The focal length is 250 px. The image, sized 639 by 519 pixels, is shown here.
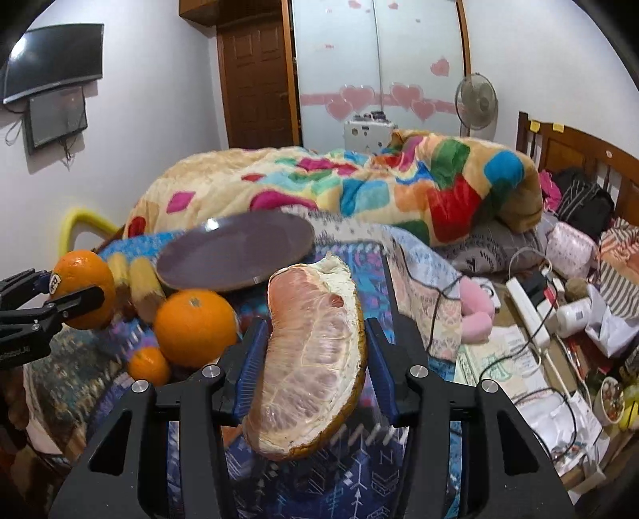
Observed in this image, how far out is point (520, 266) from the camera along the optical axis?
46.2 centimetres

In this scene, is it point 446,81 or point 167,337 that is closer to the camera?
point 167,337

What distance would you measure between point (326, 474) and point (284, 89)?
2831 mm

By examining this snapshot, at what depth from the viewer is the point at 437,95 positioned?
1496 mm

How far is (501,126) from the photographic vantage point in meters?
1.134

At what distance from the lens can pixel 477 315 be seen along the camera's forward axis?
35.1 cm

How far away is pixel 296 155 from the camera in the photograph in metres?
0.962

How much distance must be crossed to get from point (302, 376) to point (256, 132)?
2.865 meters

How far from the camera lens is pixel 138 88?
1.100 meters

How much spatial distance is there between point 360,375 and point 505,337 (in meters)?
0.432

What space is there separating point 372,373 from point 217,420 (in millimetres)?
62

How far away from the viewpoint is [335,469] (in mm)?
98

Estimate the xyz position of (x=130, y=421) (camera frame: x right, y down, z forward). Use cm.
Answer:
(-5.6, 4.8, 4.9)

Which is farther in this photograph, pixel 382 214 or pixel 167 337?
pixel 382 214

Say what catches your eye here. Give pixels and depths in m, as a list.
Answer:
- peeled pink pomelo wedge (312,359): 0.098 m

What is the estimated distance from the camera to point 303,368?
0.095m

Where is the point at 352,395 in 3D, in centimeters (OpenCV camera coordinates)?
(1.5, 5.1, 8.6)

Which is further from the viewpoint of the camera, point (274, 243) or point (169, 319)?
point (274, 243)
